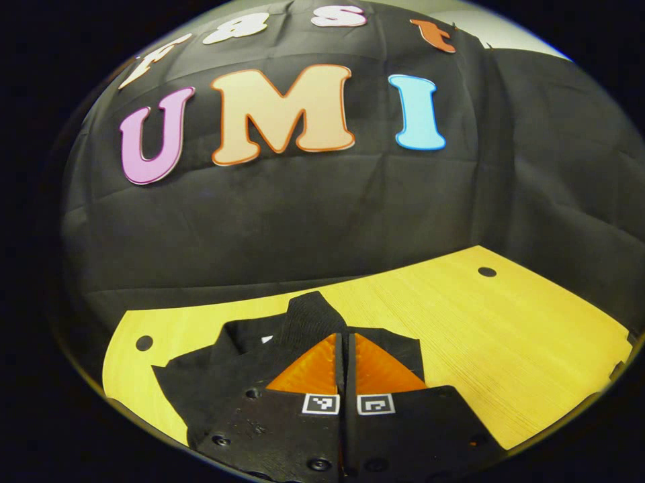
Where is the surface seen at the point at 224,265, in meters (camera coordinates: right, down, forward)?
(-0.263, 0.072, 0.524)

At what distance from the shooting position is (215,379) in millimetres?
213

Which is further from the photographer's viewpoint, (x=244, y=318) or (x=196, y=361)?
(x=244, y=318)

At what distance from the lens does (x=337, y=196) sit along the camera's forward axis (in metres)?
0.494

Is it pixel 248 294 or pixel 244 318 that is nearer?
pixel 244 318

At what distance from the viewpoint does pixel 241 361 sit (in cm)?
25.3

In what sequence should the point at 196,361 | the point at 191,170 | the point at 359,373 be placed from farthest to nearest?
1. the point at 191,170
2. the point at 196,361
3. the point at 359,373

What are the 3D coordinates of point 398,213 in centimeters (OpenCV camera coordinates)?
(19.0, -8.1, 50.6)

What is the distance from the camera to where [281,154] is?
45.0 centimetres

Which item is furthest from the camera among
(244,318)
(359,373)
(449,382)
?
(244,318)

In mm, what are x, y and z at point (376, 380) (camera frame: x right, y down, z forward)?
(23, 76, 79)

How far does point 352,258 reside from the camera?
556 millimetres

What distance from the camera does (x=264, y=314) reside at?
1.270 feet

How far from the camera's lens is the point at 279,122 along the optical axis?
0.415 metres

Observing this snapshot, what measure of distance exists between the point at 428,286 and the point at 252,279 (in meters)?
0.448

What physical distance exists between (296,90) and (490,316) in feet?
2.325

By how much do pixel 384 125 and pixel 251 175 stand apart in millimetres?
346

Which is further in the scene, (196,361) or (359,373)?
(196,361)

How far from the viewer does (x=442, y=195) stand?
0.485 m

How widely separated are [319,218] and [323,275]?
0.179 meters

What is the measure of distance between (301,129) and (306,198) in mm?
190

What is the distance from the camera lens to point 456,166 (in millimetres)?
453

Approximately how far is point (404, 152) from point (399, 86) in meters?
0.222
